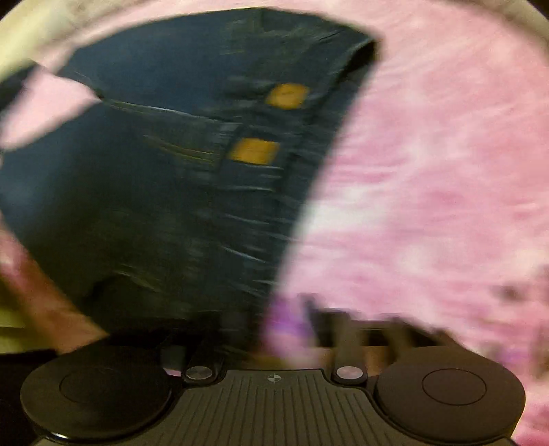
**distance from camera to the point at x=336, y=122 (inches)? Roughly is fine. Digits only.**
9

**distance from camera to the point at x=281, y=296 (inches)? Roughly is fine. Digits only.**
7

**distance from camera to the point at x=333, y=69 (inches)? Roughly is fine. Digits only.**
9

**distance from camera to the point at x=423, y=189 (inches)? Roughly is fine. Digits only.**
7

